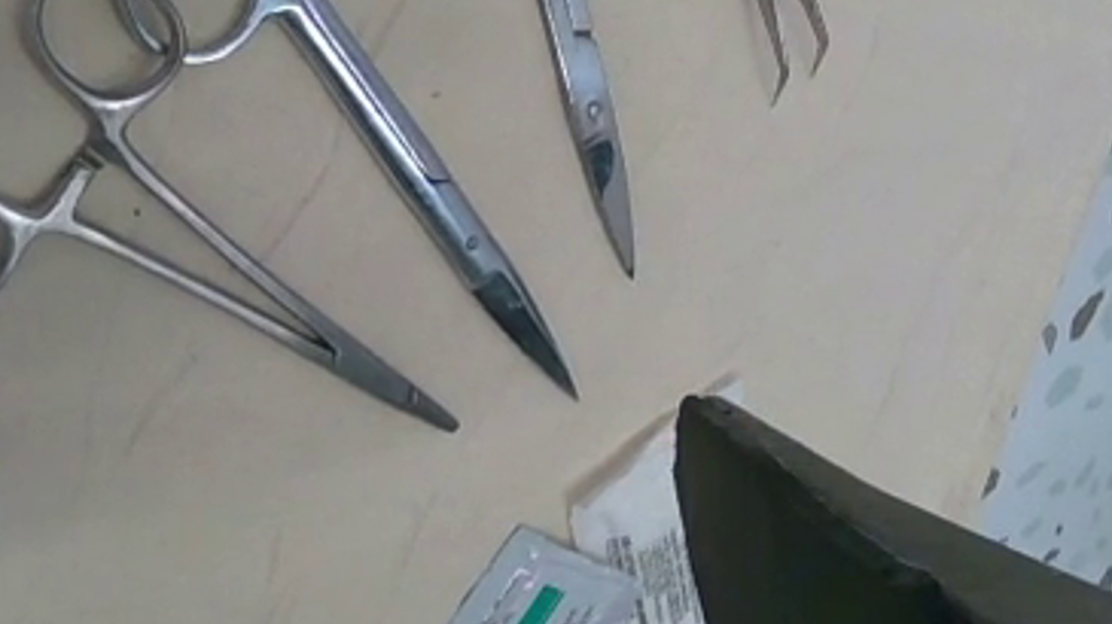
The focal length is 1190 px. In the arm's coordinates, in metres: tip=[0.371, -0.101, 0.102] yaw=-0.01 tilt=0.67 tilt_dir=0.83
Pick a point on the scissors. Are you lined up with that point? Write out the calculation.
Scissors: at (41, 217)
Spot straight below the gripper: (127, 208)
Offset right in the picture ≈ -0.016 m
Offset up in the picture ≈ 0.002 m
Picture right, in the arm's axes = (cos(yaw), sin(yaw)) = (cos(-0.01), sin(-0.01)) = (1.000, -0.010)
Picture up, in the arm's axes = (-sin(yaw), cos(yaw)) = (0.010, 1.000)
Move = offset right × picture right + offset up × picture up = -0.016 × (1.000, -0.010) + 0.002 × (0.010, 1.000) = (-0.016, 0.002) m
Goal = tip + move = (0.371, -0.101) + (-0.016, 0.002) = (0.355, -0.099) m
Length of the move = √((-0.016)² + 0.002²) = 0.016 m
Lined up (within 0.02 m)? 0.016 < 0.02, so yes
